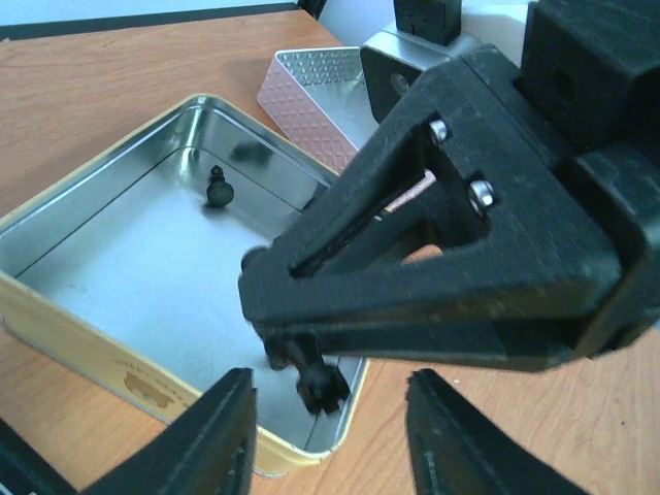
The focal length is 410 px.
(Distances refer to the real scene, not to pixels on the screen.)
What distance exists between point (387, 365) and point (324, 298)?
0.214 m

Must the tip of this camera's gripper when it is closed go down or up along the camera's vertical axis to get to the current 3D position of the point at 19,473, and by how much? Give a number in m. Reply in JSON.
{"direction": "down", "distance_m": 0.056}

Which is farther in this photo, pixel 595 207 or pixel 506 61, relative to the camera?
pixel 506 61

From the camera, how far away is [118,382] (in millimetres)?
195

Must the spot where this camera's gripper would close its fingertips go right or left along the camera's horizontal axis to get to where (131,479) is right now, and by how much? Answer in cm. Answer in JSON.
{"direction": "left", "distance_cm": 2.7}

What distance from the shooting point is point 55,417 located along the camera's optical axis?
18.8 centimetres

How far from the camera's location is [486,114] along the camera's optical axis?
91 millimetres

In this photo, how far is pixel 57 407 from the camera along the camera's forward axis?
0.191 m

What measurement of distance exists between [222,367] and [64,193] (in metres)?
0.126

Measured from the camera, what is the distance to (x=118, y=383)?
0.643ft

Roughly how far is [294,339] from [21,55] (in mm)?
341

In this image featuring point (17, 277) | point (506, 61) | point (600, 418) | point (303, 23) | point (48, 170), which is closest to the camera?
point (506, 61)

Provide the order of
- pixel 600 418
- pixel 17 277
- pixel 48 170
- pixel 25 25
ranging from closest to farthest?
1. pixel 17 277
2. pixel 48 170
3. pixel 25 25
4. pixel 600 418

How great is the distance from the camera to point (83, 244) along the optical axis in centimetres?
23.9

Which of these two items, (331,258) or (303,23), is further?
(303,23)

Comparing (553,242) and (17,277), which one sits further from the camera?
(17,277)

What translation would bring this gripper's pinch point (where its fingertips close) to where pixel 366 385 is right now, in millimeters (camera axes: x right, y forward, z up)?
(26, 179, -58)

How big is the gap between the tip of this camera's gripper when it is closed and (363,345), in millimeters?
17

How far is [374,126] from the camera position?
18.84 inches

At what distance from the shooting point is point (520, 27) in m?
0.121

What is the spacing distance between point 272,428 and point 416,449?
156 mm

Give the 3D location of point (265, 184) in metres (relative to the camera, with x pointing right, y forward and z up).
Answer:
(-0.049, 0.324, 0.052)

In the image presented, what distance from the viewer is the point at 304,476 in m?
0.223

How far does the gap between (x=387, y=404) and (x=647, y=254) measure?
0.235 meters

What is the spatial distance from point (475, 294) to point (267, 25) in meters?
0.517

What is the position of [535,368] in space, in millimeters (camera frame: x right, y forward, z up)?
(55, 106, -32)

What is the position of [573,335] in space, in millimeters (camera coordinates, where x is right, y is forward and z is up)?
(58, 94, -21)
